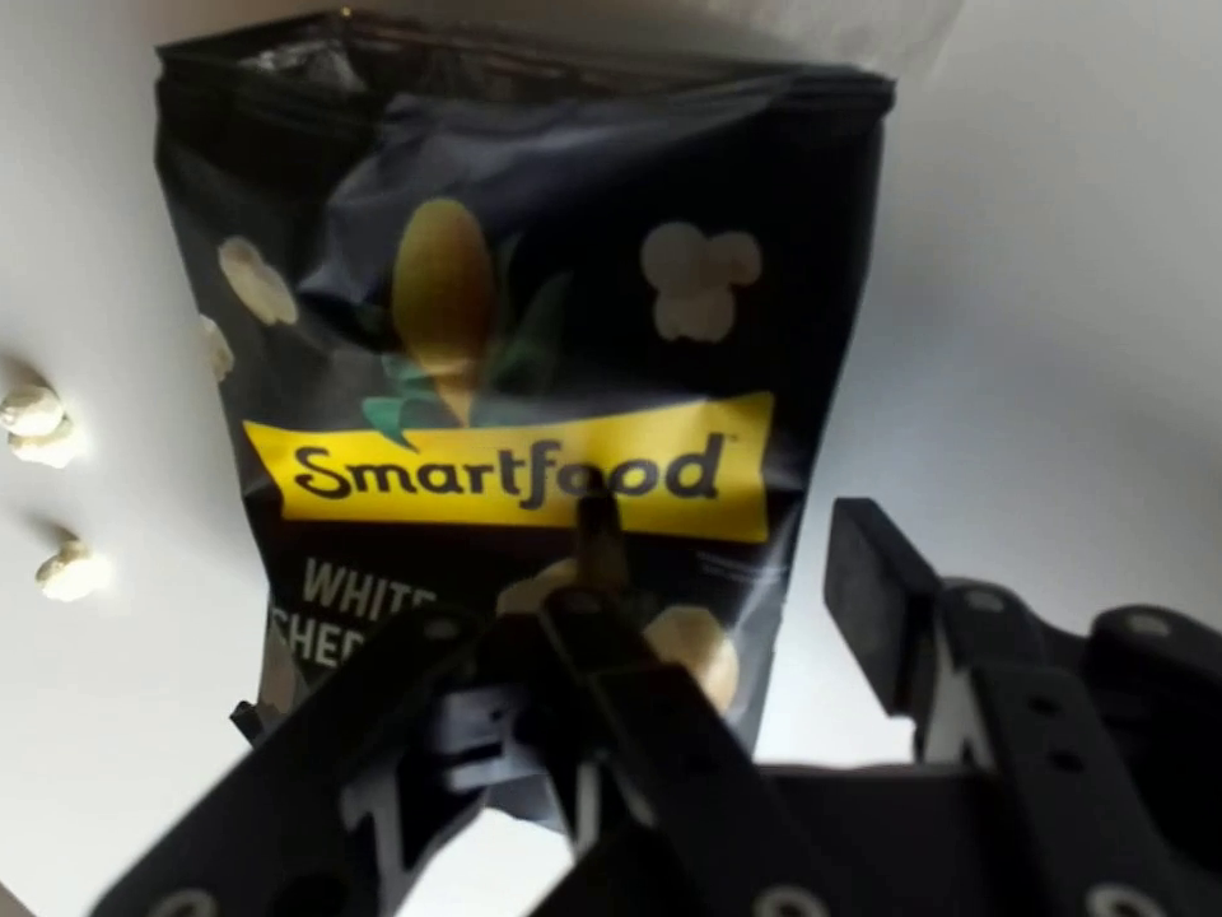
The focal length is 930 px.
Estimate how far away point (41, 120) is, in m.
0.220
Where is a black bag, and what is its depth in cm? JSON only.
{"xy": [494, 293], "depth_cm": 14.1}
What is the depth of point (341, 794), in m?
0.090
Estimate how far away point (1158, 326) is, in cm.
14.1
